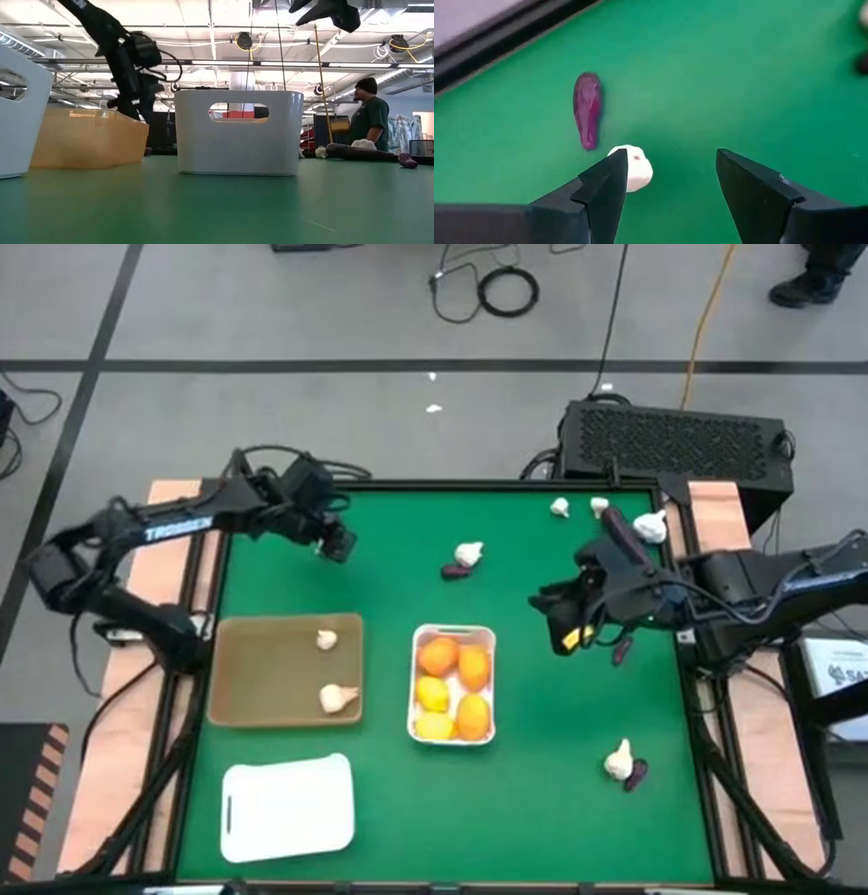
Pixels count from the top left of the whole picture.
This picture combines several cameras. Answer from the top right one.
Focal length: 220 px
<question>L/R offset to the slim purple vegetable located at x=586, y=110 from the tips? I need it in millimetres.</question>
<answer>60 mm to the left</answer>
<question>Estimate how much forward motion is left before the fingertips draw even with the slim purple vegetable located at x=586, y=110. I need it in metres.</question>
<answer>0.062 m</answer>
